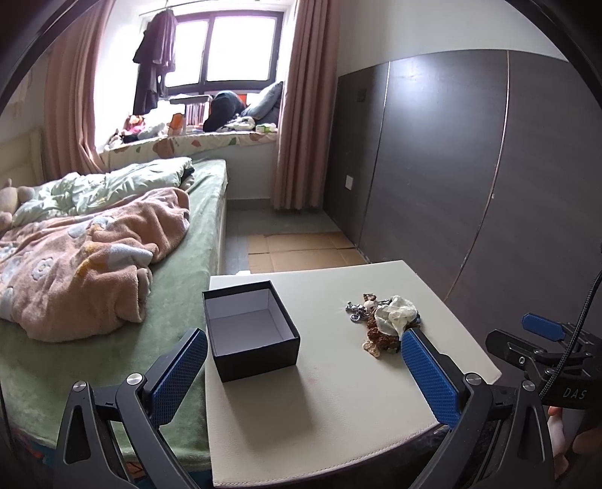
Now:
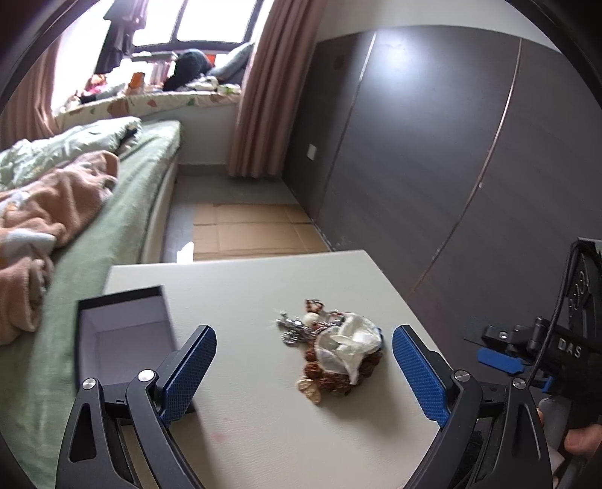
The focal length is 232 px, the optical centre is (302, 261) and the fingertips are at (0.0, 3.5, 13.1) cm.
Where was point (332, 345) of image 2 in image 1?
[385, 315]
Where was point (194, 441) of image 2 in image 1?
[295, 384]
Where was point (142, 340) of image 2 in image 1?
[249, 323]
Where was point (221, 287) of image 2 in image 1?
[301, 288]
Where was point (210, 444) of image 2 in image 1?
[305, 385]
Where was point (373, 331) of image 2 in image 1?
[411, 306]
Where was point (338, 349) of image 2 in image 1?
[389, 316]
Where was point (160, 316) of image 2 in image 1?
[262, 306]
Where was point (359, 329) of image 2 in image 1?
[402, 305]
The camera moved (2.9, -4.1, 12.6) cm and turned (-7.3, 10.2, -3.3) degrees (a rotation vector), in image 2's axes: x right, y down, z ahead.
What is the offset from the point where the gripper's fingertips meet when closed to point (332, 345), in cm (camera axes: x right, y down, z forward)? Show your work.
Match in image 1: (385, 315)
Lens distortion: small
Corrected for the turn = (385, 315) rotated by (7.3, -10.2, 3.3) degrees = (337, 286)
Parallax in y = 286 − 345 = -59 px
Pixels from centre = 286 − 261 = 25 px
Depth = (focal length × move down − pixels from centre × move ahead) / parallax = (232 × (-4.1) − 25 × 12.6) / (-59) = (-951.2 − 315) / (-59) = -1266.2 / (-59) = 21.5 cm
Right of the camera ≈ 2.9 cm
Down from the camera ≈ 8.3 cm
From the fingertips = (right, down, depth) − fingertips = (2.9, 8.3, 21.5) − (0.0, 3.5, 13.1) = (2.9, 4.8, 8.4) cm
Would closing now pinch that exact spot? no
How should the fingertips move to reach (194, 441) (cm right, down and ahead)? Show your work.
Match in image 1: (295, 384)
Lens distortion: too large to triangulate
Estimated depth ≈ 14.1 cm
Right of the camera ≈ -9.5 cm
Down from the camera ≈ 15.9 cm
From the fingertips = (right, down, depth) − fingertips = (-9.5, 15.9, 14.1) − (0.0, 3.5, 13.1) = (-9.5, 12.4, 1.0) cm
Would closing now pinch that exact spot? no
